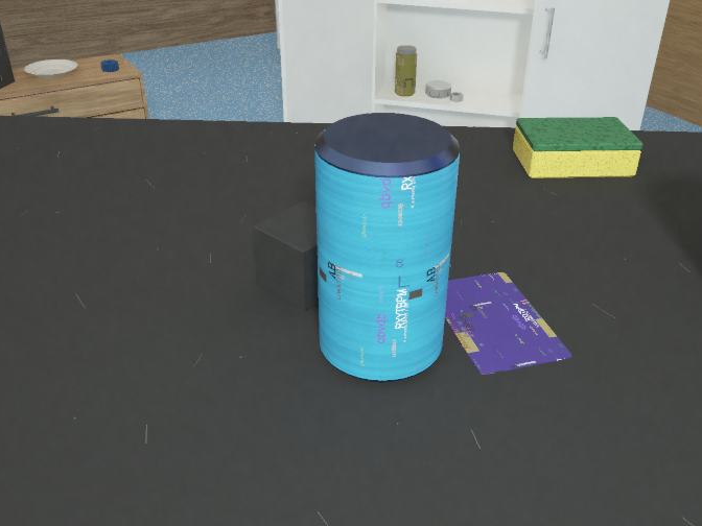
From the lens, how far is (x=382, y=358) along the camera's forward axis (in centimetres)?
35.7

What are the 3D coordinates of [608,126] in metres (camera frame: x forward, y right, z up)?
(0.586, 0.210, 0.111)

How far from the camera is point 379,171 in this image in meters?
0.304

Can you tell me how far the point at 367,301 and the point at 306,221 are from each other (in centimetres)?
10.1

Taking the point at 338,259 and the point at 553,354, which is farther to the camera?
the point at 553,354

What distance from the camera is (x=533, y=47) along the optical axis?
1.951 meters

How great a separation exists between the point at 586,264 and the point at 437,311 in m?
0.155

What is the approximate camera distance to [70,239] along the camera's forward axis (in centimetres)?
48.8

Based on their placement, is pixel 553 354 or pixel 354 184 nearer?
pixel 354 184

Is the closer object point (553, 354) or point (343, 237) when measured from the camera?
point (343, 237)

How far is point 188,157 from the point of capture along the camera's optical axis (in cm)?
59.9

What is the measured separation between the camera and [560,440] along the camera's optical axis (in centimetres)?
33.6

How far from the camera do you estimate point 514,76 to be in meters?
2.390

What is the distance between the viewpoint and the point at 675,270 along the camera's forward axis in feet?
1.506

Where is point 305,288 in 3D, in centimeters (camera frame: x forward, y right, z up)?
(41.1, -2.5, -1.4)

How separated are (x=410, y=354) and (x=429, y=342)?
1.3 centimetres

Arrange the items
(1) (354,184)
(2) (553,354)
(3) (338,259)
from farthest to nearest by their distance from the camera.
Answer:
(2) (553,354)
(3) (338,259)
(1) (354,184)

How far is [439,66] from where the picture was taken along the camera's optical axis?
243.1 cm

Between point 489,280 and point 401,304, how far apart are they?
0.125 metres

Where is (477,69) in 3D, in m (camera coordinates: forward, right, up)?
(2.406, 0.422, 0.644)

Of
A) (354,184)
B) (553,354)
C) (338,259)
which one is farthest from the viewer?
(553,354)

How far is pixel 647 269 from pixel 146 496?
1.074 ft

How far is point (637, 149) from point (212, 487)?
16.48 inches
